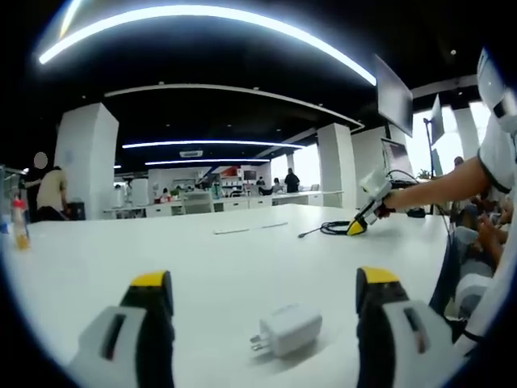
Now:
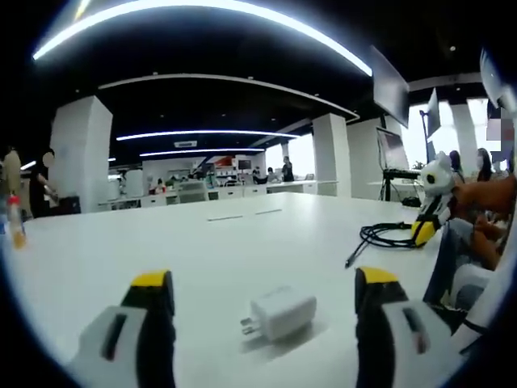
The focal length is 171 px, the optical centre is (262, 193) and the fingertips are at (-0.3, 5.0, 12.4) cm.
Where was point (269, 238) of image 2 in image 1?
[275, 252]
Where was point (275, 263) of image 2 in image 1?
[282, 278]
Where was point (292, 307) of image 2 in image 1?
[299, 324]
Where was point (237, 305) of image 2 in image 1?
[245, 321]
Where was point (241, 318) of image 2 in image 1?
[251, 337]
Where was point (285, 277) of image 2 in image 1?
[292, 295]
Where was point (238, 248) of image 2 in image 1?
[244, 262]
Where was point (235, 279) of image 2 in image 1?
[242, 294]
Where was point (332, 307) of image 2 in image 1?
[336, 323]
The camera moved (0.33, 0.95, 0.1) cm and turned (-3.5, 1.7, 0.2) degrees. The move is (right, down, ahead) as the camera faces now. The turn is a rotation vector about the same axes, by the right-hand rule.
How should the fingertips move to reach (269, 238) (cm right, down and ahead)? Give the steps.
In image 1: (275, 252)
Lens distortion: small
Corrected for the turn = (275, 252) rotated by (3.5, -1.7, -0.2) degrees = (270, 240)
Disparity in y = 240 - 238 = 2 px, too small to triangulate
Depth by eye ≈ 37.4 cm
Right of the camera ≈ 1.6 cm
Down from the camera ≈ 10.0 cm
Offset = (right, down, depth) - fingertips = (1.6, 10.0, 37.4) - (-0.3, 5.0, 12.4) = (1.9, 5.0, 25.0) cm
Is that point where the fingertips would close? no
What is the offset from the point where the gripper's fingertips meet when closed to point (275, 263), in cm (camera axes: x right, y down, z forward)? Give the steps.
In image 1: (282, 278)
Lens distortion: small
Corrected for the turn = (282, 278) rotated by (3.5, -1.7, -0.2) degrees = (277, 265)
Disparity in x = 277 - 275 = 2 px, too small to triangulate
Depth by eye ≈ 25.3 cm
Right of the camera ≈ 2.2 cm
Down from the camera ≈ 10.9 cm
Offset = (right, down, depth) - fingertips = (2.2, 10.9, 25.3) - (-0.3, 5.0, 12.4) = (2.5, 5.9, 12.9) cm
Is that point where the fingertips would close? no
